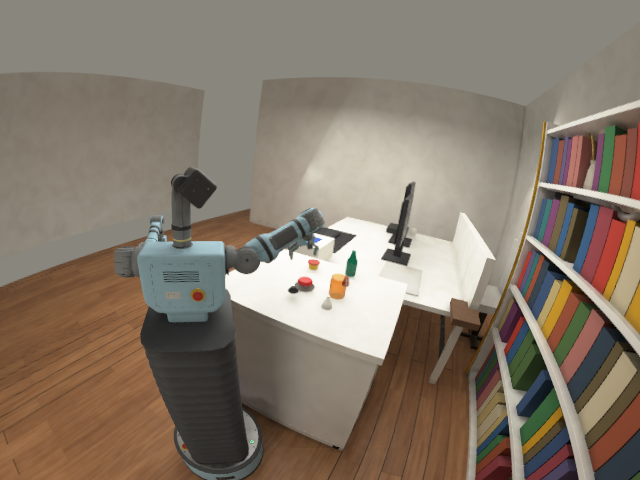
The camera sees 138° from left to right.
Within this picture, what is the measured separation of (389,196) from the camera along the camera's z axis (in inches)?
174.68

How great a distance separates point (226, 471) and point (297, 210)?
4.686 m

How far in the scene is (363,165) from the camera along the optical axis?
4.486m

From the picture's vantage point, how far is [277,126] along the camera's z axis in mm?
4965

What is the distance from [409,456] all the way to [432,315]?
1.955 metres

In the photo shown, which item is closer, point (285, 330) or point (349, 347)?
point (349, 347)

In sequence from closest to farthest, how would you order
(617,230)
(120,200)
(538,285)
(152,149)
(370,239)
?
(617,230), (538,285), (370,239), (120,200), (152,149)

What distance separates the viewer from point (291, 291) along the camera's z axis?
4.395 feet

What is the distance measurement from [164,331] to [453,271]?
2463 mm

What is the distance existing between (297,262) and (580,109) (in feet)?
9.887

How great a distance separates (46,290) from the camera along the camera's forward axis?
201.4 cm

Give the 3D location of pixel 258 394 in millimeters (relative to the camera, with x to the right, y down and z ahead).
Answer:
(-389, 976, 1450)

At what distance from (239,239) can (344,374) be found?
12.892ft

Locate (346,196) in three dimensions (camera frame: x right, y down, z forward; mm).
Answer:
(482, -791, 4761)

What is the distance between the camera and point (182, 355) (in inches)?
25.85

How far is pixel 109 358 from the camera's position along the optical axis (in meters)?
1.577

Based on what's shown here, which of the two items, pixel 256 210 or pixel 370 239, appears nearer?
pixel 370 239

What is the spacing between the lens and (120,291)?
2.489 m

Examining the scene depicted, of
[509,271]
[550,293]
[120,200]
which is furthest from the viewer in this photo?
[120,200]

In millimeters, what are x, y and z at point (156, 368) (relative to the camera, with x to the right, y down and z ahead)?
(-519, 408, 661)

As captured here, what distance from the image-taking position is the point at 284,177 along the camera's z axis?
5187mm

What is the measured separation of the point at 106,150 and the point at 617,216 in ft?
21.943

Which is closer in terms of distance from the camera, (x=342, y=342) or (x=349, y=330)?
(x=342, y=342)
